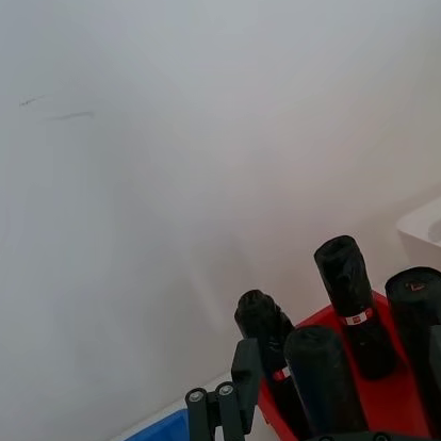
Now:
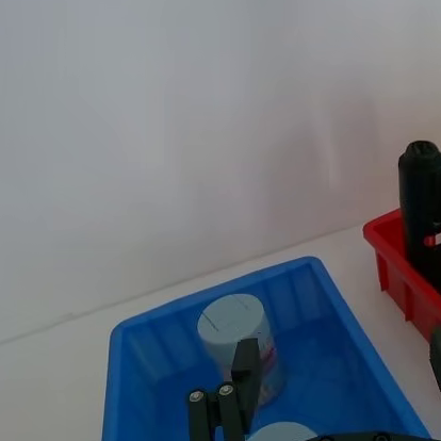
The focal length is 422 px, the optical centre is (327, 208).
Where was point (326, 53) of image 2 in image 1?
[185, 219]
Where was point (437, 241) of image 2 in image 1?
[285, 374]
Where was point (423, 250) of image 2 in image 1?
[275, 385]
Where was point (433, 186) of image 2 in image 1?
[264, 330]
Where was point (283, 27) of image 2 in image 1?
[141, 206]
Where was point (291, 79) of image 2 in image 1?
[157, 246]
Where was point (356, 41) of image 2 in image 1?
[210, 203]
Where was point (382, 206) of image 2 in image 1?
hidden
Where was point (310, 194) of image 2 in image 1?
[198, 340]
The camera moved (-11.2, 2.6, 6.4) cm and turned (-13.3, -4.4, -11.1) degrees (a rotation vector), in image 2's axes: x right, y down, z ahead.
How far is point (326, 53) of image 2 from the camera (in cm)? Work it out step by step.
Same point in image 1: (185, 219)
Lens distortion: small
Corrected for the turn = (185, 219) rotated by (13.3, 4.4, 11.1) degrees = (227, 96)
Shift in x = 227 - 326 = -99 px
Pixels from centre = 227 - 327 = -100 px
Depth = (focal length * move right - pixels from centre * move ahead) / shift = (422 * (-11.2) - (-100) * 6.4) / (-99) = (-4726.4 - (-640)) / (-99) = -4086.4 / (-99) = 41.3 cm
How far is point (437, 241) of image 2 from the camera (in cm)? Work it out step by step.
Same point in image 1: (285, 374)
Lens distortion: small
Corrected for the turn = (285, 374) rotated by (13.3, 4.4, 11.1) degrees = (299, 261)
Shift in x = 299 - 437 = -138 px
Pixels from centre = 299 - 327 = -28 px
Depth = (focal length * move right - pixels from centre * move ahead) / shift = (422 * (-11.2) - (-28) * 6.4) / (-138) = (-4726.4 - (-179.2)) / (-138) = -4547.2 / (-138) = 33.0 cm
